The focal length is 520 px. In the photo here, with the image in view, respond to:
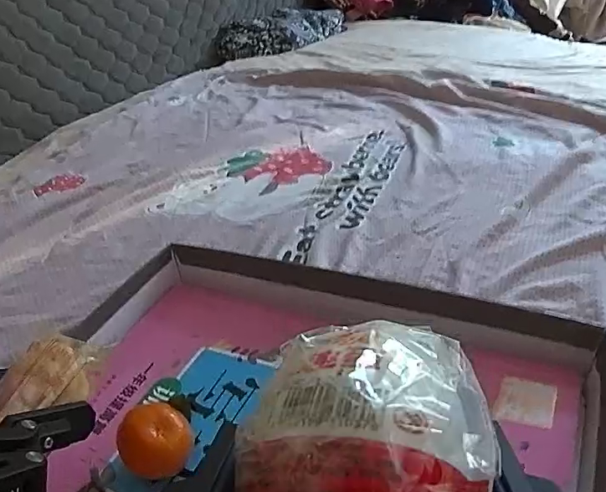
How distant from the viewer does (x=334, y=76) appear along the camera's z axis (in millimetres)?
785

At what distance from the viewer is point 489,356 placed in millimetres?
277

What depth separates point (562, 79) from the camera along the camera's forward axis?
2.772ft

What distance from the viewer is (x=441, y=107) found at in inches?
25.49

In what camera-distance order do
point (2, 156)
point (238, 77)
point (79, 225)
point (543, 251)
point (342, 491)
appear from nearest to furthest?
point (342, 491)
point (543, 251)
point (79, 225)
point (2, 156)
point (238, 77)

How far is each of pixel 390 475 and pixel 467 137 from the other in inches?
20.95

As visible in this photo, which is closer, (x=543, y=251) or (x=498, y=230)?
(x=543, y=251)

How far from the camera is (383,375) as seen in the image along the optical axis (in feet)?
0.30

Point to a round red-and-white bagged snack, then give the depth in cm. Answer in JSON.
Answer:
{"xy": [367, 486], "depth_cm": 7.4}

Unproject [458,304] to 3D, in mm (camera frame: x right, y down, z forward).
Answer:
(90, 33, 288)

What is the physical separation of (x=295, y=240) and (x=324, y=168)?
127mm

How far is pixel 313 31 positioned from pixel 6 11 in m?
0.79

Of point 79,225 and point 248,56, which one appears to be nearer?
point 79,225

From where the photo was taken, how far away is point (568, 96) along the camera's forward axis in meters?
0.70

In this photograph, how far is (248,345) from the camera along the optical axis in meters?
0.31

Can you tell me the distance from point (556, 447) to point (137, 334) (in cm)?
26.8

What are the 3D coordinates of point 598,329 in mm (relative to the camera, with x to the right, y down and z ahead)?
(163, 43, 248)

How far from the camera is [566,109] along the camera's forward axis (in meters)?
0.61

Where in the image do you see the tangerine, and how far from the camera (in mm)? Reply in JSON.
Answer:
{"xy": [153, 441], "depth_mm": 225}
